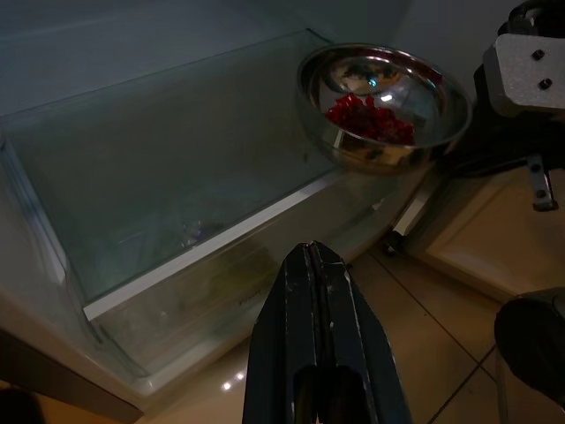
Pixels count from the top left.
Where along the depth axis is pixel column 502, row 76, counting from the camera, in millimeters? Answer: 196 mm.
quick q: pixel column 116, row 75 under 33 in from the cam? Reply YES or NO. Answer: YES.
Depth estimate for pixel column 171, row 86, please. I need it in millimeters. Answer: 491 mm.
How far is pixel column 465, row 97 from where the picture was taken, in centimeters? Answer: 32.4 cm.
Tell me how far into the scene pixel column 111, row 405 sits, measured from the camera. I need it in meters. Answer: 0.403 m.
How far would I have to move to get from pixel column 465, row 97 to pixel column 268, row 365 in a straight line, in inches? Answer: 13.1 in.
